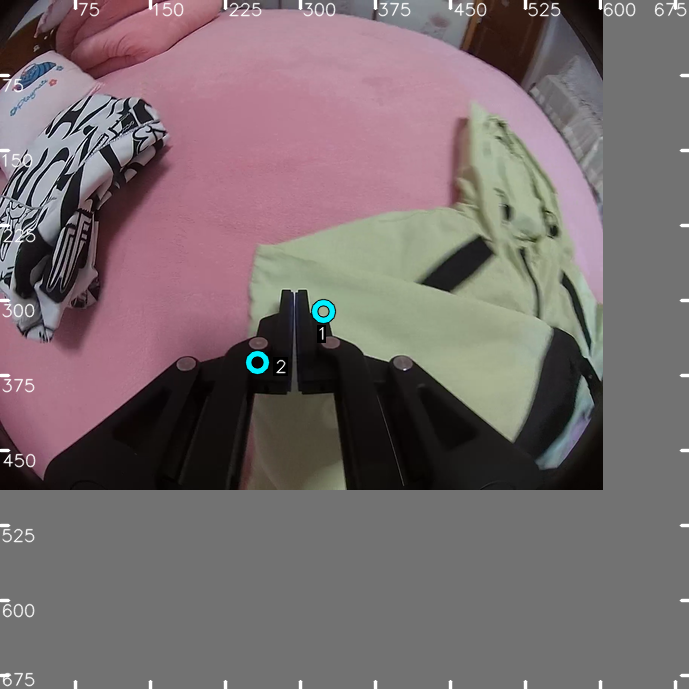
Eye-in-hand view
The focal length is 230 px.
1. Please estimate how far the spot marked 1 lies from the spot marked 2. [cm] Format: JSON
{"result_cm": 8.3}
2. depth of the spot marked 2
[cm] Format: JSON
{"result_cm": 7.6}
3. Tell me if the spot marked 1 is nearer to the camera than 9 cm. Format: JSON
{"result": false}
